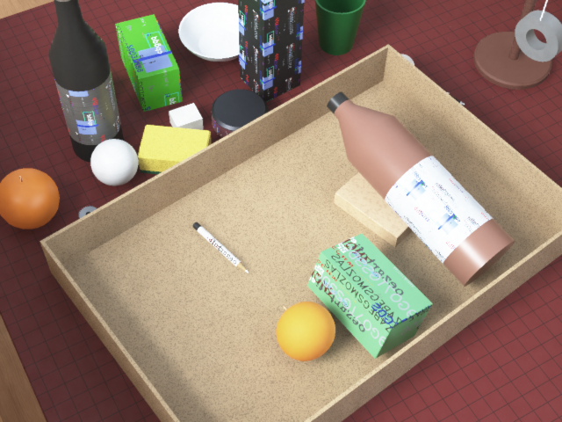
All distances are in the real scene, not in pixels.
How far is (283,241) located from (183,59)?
39.1cm

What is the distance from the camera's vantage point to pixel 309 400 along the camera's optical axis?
1092mm

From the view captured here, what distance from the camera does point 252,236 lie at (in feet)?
4.046

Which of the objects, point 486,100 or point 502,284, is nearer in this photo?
point 502,284

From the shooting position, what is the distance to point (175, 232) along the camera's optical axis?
1.235m

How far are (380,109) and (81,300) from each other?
0.556 m

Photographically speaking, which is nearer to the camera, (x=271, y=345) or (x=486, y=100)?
(x=271, y=345)

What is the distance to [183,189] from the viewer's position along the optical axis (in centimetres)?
125.9

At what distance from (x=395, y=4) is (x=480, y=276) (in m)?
0.553

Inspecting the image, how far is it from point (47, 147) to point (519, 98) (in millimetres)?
731

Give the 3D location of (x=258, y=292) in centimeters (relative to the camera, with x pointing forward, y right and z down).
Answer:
(118.1, -3.0, 10.8)

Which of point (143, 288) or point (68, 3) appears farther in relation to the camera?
point (143, 288)

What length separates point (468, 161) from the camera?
1.320 meters

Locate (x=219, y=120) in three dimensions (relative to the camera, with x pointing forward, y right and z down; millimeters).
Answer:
(1316, -90, -133)

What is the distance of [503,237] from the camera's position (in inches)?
44.68

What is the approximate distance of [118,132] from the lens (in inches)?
50.94

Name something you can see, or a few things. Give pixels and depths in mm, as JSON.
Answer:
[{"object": "bottle", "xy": [421, 190], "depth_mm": 1154}, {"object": "sponge", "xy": [169, 147], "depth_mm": 1281}]

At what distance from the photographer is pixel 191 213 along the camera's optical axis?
125.5 cm
